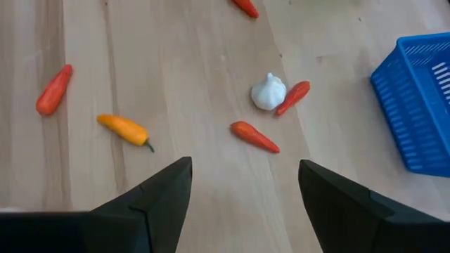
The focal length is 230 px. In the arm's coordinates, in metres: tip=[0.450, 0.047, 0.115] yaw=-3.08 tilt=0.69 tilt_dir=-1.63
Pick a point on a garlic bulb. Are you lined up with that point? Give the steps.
Garlic bulb: pixel (269, 90)
Going straight down, the gripper lands at: (224, 185)
Gap right in the image ≈ 0.044 m
Gap up in the image ≈ 0.091 m
Image right, in the arm's axes = (cos(yaw), sin(yaw)) = (cos(-3.08), sin(-3.08)) = (-0.998, -0.062)
Image up, in the arm's axes = (-sin(yaw), cos(yaw)) = (0.062, -0.998)
Move = gap right × image right + gap up × image up = 0.044 × (-0.998, -0.062) + 0.091 × (0.062, -0.998) = (-0.038, -0.094) m
Target = tip + move = (0.450, 0.047) + (-0.038, -0.094) = (0.412, -0.047) m
Length of the move = √((-0.038)² + (-0.094)²) = 0.101 m
Lined up (within 0.02 m)? 0.101 ≥ 0.02, so no
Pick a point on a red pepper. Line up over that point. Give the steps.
Red pepper: pixel (49, 100)
Going straight down, the gripper lands at: (224, 185)
Gap right in the image ≈ -0.164 m
Gap up in the image ≈ 0.073 m
Image right, in the arm's axes = (cos(yaw), sin(yaw)) = (cos(-3.08), sin(-3.08)) = (-0.998, -0.062)
Image up, in the arm's axes = (-sin(yaw), cos(yaw)) = (0.062, -0.998)
Move = gap right × image right + gap up × image up = -0.164 × (-0.998, -0.062) + 0.073 × (0.062, -0.998) = (0.168, -0.063) m
Target = tip + move = (0.450, 0.047) + (0.168, -0.063) = (0.618, -0.016) m
Length of the move = √(0.168² + (-0.063)²) = 0.179 m
Lined up already (within 0.02 m)? 0.179 ≥ 0.02, so no
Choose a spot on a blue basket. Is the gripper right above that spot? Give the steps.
Blue basket: pixel (410, 79)
Going straight down, the gripper lands at: (224, 185)
Gap right in the image ≈ 0.185 m
Gap up in the image ≈ 0.101 m
Image right, in the arm's axes = (cos(yaw), sin(yaw)) = (cos(-3.08), sin(-3.08)) = (-0.998, -0.062)
Image up, in the arm's axes = (-sin(yaw), cos(yaw)) = (0.062, -0.998)
Move = gap right × image right + gap up × image up = 0.185 × (-0.998, -0.062) + 0.101 × (0.062, -0.998) = (-0.178, -0.112) m
Target = tip + move = (0.450, 0.047) + (-0.178, -0.112) = (0.272, -0.065) m
Length of the move = √((-0.178)² + (-0.112)²) = 0.210 m
Lined up (within 0.02 m)? 0.210 ≥ 0.02, so no
